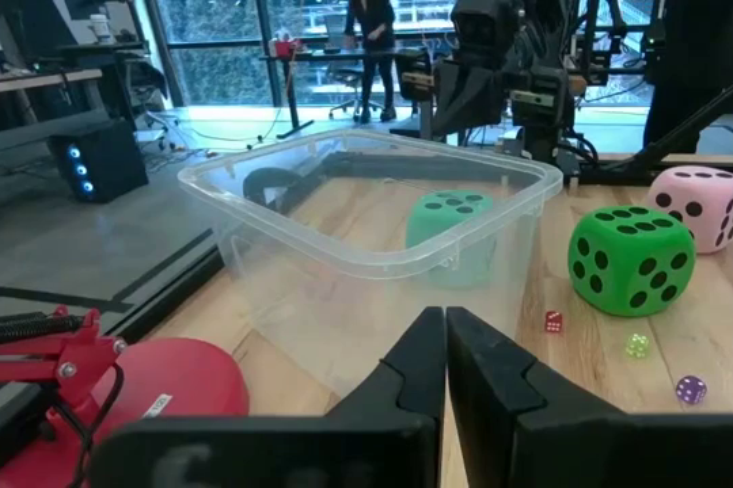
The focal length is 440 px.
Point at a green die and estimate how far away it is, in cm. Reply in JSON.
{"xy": [630, 244], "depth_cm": 36.2}
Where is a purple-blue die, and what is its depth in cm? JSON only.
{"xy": [691, 391], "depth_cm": 30.5}
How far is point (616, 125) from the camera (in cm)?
346.4
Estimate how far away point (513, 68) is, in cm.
45.6
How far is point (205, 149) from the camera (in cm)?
400.9
